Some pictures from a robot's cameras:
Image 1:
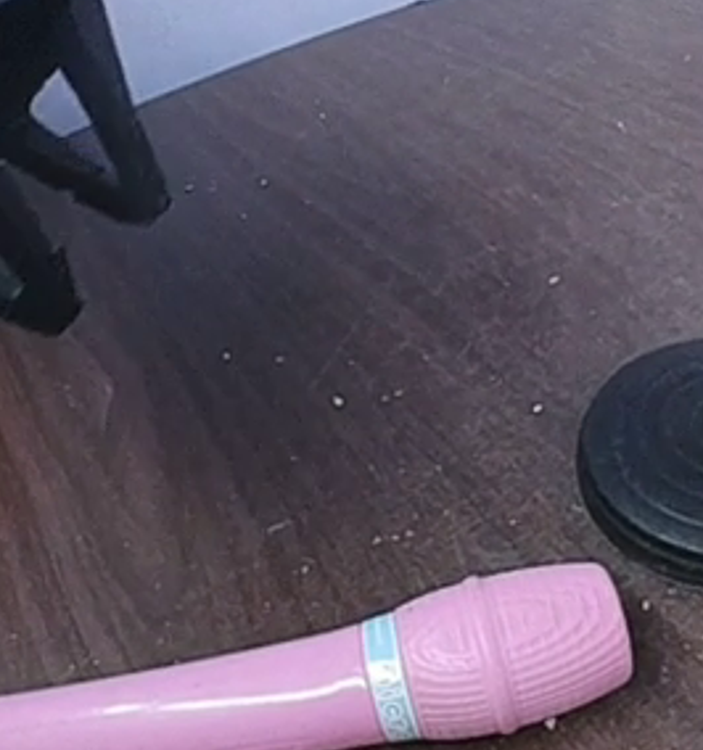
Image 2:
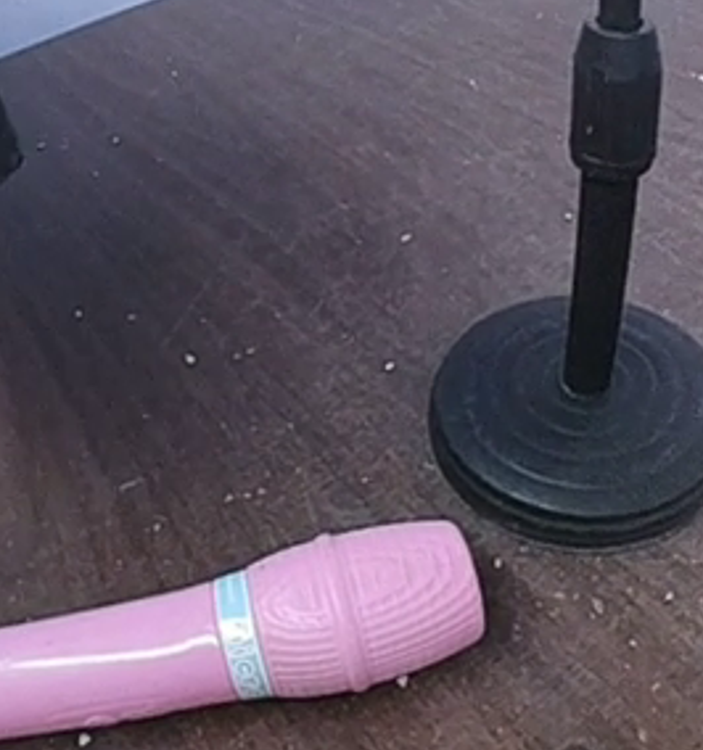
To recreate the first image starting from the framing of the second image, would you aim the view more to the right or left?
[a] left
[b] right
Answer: [a] left
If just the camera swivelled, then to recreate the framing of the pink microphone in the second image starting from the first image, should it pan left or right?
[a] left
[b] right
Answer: [b] right
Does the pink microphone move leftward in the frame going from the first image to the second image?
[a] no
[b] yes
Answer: [b] yes
